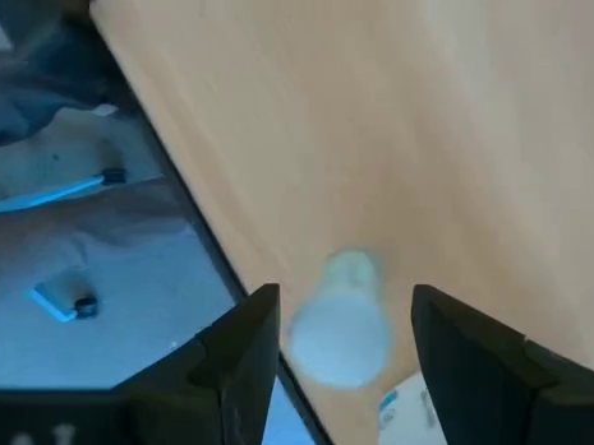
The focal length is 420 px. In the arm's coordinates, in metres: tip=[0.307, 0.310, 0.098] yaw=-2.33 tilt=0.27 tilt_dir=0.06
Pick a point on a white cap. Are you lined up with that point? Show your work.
White cap: pixel (341, 324)
Spot straight below the gripper: (355, 299)
Gap right in the image ≈ -0.004 m
Gap up in the image ≈ -0.005 m
Image right, in the arm's axes = (cos(yaw), sin(yaw)) = (cos(-2.33), sin(-2.33)) = (-0.688, -0.725)
Image up, in the arm's axes = (-sin(yaw), cos(yaw)) = (0.725, -0.688)
Move = gap right · image right + gap up · image up = -0.004 · (-0.688, -0.725) + (-0.005) · (0.725, -0.688) = (-0.001, 0.006) m
Target = tip + move = (0.307, 0.310) + (-0.001, 0.006) = (0.306, 0.316) m
Length of the move = √((-0.001)² + 0.006²) = 0.006 m
Lined up (within 0.02 m)? 0.006 < 0.02, so yes
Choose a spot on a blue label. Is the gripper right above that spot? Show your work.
Blue label: pixel (408, 408)
Spot straight below the gripper: (355, 299)
Gap right in the image ≈ 0.017 m
Gap up in the image ≈ -0.058 m
Image right, in the arm's axes = (cos(yaw), sin(yaw)) = (cos(-2.33), sin(-2.33)) = (-0.688, -0.725)
Image up, in the arm's axes = (-sin(yaw), cos(yaw)) = (0.725, -0.688)
Move = gap right · image right + gap up · image up = 0.017 · (-0.688, -0.725) + (-0.058) · (0.725, -0.688) = (-0.054, 0.028) m
Target = tip + move = (0.307, 0.310) + (-0.054, 0.028) = (0.253, 0.338) m
Length of the move = √((-0.054)² + 0.028²) = 0.061 m
Lined up (within 0.02 m)? 0.061 ≥ 0.02, so no
